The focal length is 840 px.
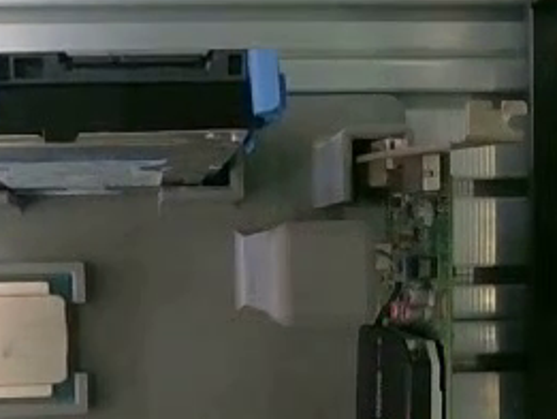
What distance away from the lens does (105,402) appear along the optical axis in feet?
1.17

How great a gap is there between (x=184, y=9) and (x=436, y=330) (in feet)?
0.59

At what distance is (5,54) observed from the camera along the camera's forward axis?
0.22m

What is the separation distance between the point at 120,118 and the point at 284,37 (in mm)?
183

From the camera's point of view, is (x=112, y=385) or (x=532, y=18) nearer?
(x=112, y=385)

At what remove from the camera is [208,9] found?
0.39 meters

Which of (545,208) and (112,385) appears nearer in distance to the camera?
(112,385)

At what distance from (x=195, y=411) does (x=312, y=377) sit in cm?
5.4

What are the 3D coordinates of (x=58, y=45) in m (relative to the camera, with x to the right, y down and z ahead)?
(-0.098, -0.073, 0.372)

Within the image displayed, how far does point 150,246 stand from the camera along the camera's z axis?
36.6 cm

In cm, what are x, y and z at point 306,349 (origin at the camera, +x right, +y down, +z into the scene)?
(1.2, 6.2, 37.5)

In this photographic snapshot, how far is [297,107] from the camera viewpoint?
0.38m

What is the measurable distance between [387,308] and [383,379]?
3.2 centimetres

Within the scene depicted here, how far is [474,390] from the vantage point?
1.301ft

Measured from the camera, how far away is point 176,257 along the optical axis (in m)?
0.37

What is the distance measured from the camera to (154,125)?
8.76 inches

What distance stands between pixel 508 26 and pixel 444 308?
0.16 meters

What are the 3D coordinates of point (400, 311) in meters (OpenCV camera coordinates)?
(0.045, 0.039, 0.328)

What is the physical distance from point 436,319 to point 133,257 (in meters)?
0.13

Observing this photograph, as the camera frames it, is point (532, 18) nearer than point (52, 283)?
No

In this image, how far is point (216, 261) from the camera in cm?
37.1
